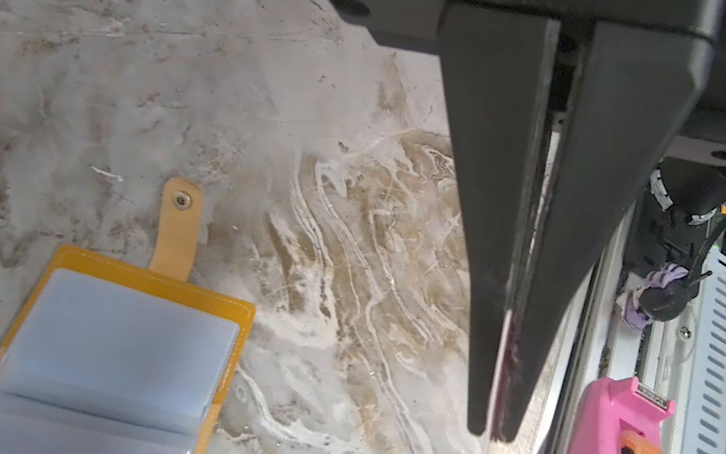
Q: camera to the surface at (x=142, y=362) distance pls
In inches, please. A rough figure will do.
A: 12
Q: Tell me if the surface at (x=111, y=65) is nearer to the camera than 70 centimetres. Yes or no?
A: Yes.
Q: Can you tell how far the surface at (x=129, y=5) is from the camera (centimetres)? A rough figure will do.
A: 42
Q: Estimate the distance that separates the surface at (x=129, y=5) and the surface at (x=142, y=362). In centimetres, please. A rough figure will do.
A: 24
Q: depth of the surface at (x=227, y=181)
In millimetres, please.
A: 369
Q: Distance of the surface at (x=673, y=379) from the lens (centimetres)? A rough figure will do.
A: 36
